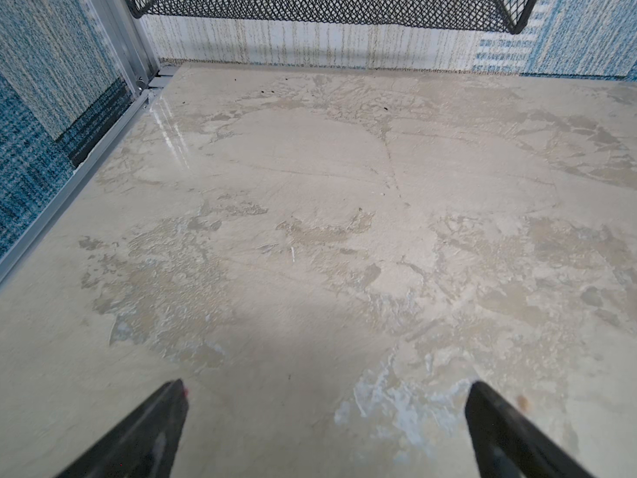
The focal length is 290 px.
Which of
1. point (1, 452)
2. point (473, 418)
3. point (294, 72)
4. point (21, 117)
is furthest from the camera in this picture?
point (294, 72)

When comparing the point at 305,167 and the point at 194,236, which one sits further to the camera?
the point at 305,167

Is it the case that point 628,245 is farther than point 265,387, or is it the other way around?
point 628,245

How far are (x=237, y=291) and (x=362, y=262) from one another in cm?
8.6

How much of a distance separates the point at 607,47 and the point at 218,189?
0.483m

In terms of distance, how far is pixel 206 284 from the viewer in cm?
19.5

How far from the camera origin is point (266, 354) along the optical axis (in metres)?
0.169

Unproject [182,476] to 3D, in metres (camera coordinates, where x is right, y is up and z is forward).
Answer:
(-0.063, -0.102, 0.139)

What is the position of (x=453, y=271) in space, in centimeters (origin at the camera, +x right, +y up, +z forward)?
(9.2, -2.1, 19.6)

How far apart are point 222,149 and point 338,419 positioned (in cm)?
22.9

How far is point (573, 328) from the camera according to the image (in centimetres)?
17.3

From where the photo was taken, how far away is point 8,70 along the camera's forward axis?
25.8 centimetres

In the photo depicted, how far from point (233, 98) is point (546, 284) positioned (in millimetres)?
331

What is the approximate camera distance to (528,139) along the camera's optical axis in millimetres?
277

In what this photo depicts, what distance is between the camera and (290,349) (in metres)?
0.170

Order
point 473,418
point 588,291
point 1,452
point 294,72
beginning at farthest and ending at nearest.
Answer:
point 294,72 > point 588,291 > point 1,452 > point 473,418

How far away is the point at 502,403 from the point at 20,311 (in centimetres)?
25.9

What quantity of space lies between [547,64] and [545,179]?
222mm

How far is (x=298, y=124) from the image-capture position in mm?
297

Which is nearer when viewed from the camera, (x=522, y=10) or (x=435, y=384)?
(x=435, y=384)

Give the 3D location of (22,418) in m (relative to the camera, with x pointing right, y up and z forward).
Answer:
(-0.150, -0.085, 0.154)

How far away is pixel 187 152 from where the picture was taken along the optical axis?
0.274m

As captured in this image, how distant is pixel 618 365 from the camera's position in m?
0.161
